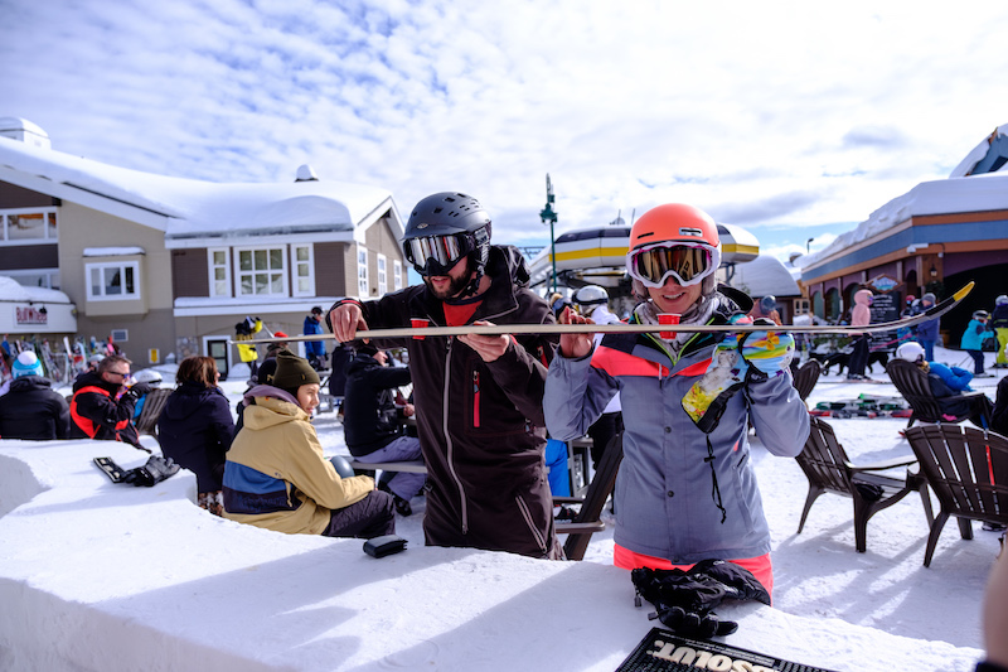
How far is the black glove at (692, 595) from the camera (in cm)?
145.8
